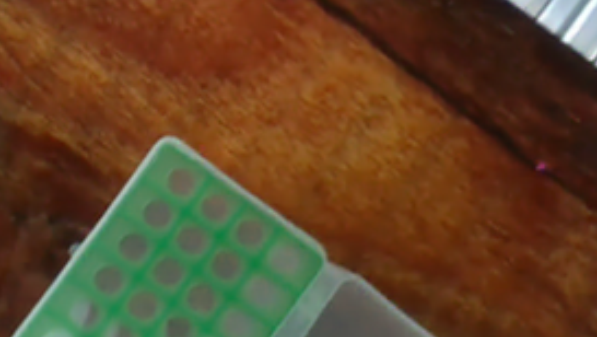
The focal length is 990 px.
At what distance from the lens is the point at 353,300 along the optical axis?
17.92 inches

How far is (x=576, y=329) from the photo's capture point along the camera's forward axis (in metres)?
0.565

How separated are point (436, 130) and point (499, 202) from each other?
0.052 m

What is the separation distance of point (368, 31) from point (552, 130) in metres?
0.114

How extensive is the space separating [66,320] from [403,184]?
22.2cm

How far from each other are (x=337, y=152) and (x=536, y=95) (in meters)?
0.114

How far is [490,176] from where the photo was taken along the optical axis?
0.559 meters

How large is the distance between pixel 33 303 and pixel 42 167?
74 mm

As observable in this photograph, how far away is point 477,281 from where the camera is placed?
0.558 metres

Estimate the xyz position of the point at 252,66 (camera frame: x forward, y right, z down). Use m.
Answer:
(0.541, -0.025, -0.056)

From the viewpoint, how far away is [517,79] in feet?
1.841

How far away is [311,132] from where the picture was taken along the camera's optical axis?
1.789ft

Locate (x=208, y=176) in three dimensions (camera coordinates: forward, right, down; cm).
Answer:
(40.7, -3.7, 0.3)

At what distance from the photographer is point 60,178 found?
20.80 inches

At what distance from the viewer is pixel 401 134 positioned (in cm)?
55.2

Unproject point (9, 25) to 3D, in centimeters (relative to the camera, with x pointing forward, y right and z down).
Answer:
(52.4, -15.7, -7.8)

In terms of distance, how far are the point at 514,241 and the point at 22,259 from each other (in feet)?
0.881

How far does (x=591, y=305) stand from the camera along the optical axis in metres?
0.566
